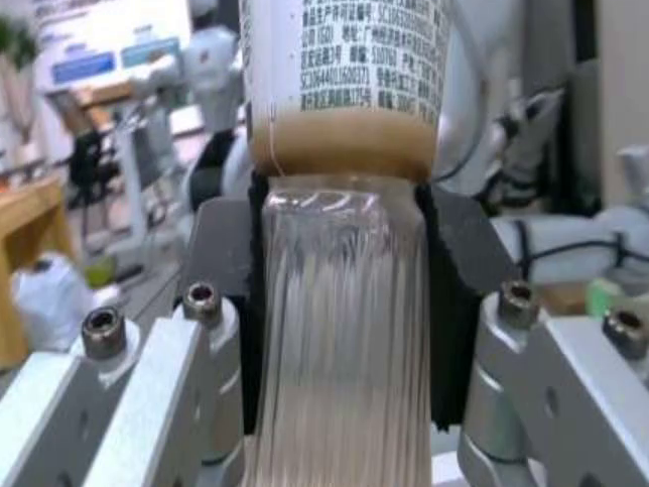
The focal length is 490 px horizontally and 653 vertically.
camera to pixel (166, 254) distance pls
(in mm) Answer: 2682 millimetres
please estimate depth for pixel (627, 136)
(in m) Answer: 1.522 metres
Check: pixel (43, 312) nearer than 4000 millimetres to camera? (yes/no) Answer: yes
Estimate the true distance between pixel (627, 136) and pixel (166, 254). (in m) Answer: 2.154 metres
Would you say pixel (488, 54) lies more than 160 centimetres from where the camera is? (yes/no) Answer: no
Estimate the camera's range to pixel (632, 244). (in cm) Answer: 69.3 centimetres
